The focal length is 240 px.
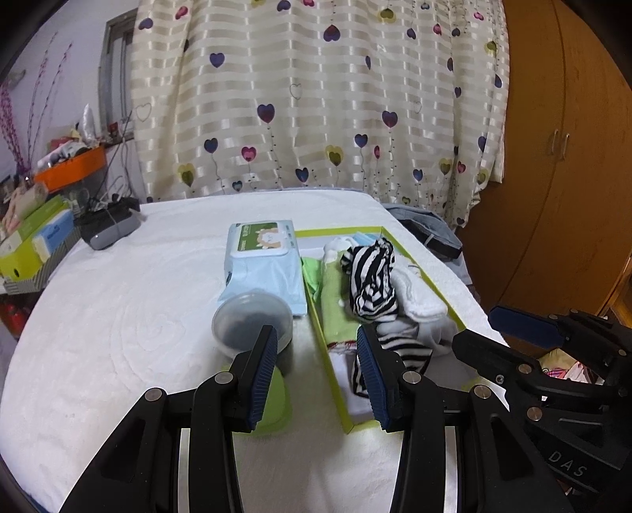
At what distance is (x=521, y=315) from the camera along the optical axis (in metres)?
0.113

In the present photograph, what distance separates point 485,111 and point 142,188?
119.5 centimetres

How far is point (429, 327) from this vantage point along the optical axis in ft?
0.639

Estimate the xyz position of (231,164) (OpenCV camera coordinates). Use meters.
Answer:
(-0.254, -0.314, 0.658)

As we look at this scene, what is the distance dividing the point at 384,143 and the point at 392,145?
3.8 cm

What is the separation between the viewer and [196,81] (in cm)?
46.6

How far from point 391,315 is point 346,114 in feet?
2.255

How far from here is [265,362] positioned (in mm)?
93

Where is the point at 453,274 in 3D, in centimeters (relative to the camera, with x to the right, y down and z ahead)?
(22.2, 1.1, 34.7)

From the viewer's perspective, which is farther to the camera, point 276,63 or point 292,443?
point 276,63

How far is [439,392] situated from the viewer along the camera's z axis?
2.58 inches

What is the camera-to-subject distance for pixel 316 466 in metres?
0.146

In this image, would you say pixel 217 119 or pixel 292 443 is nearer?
pixel 292 443

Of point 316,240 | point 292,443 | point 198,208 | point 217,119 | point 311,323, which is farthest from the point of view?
point 217,119

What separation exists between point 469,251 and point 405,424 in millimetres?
1149

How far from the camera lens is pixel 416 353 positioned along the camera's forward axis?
17.9 cm

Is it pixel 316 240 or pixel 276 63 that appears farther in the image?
pixel 276 63

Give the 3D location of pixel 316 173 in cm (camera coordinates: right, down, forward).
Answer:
(0.5, -30.6, 75.1)

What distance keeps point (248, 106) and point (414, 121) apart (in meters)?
0.565

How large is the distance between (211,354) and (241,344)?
7.6 cm

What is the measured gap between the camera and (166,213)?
478 mm

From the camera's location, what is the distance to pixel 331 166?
0.771m

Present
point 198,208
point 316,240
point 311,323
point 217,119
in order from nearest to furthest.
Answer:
point 311,323, point 316,240, point 198,208, point 217,119
